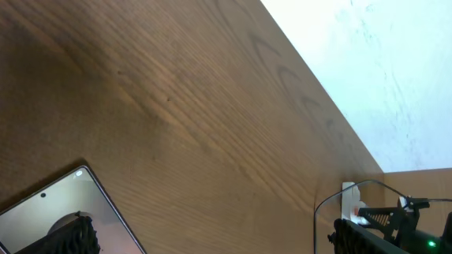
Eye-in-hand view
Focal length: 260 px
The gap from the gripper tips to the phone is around 178 mm.
